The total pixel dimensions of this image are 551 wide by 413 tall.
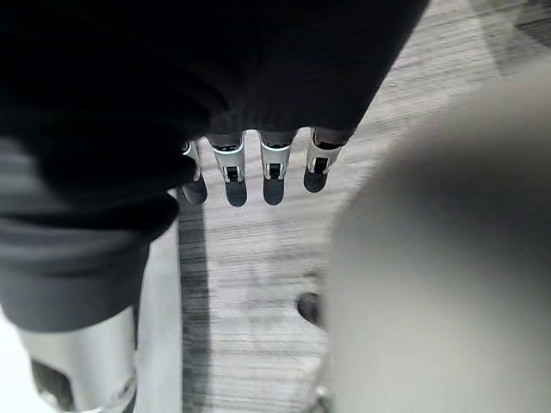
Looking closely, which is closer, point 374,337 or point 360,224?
point 374,337

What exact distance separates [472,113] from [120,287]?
0.448 ft

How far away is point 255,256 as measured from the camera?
2.139ft

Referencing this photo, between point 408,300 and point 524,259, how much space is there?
0.04 meters

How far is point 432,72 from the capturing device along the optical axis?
1.895 ft

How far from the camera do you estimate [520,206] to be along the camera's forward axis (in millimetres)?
83

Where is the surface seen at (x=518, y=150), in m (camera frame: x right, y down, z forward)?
(0.084, -0.023, 0.089)

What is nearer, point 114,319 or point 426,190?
point 114,319

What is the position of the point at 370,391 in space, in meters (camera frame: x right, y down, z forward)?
(0.043, 0.068, 0.109)

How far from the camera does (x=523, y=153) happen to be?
0.09 metres

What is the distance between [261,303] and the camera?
63.8 centimetres

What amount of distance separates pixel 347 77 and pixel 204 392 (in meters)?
0.77

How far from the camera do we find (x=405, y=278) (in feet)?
0.34

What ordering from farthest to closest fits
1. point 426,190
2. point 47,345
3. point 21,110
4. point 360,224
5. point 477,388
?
point 360,224
point 426,190
point 477,388
point 47,345
point 21,110

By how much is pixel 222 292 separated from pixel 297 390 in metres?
0.27

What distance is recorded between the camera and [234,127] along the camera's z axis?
81 mm

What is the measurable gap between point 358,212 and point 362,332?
0.06 metres

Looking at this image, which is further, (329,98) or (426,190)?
(426,190)

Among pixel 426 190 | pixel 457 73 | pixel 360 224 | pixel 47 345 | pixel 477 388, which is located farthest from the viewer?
pixel 457 73

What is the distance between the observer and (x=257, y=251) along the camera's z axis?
0.65 meters

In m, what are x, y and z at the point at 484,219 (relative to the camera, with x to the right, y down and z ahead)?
(0.073, 0.000, 0.089)

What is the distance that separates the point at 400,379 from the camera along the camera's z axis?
9.9 cm

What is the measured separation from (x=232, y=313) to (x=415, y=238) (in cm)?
61.0
